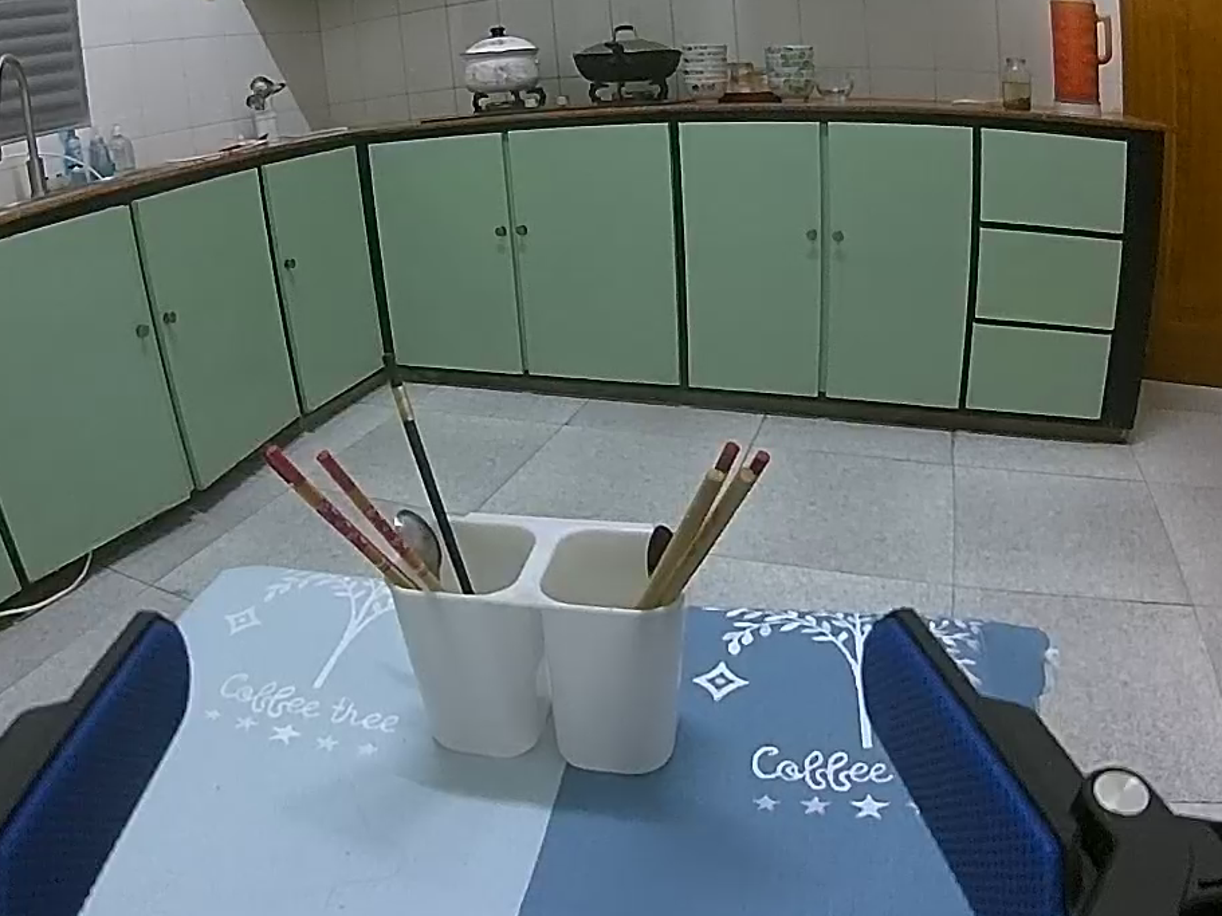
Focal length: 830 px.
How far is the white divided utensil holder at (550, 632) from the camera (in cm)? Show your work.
True span ~ 14.2 cm
Opposite edges: (402, 633), (681, 652)
Span in pixels = sqrt((681 - 402)**2 + (652 - 633)**2) = 280 px
Depth = focal length * true span / span in pixels = 830 * 14.2 / 280 = 42.1 cm
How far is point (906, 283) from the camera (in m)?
1.780
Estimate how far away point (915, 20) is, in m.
1.975
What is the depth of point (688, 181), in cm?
193.3
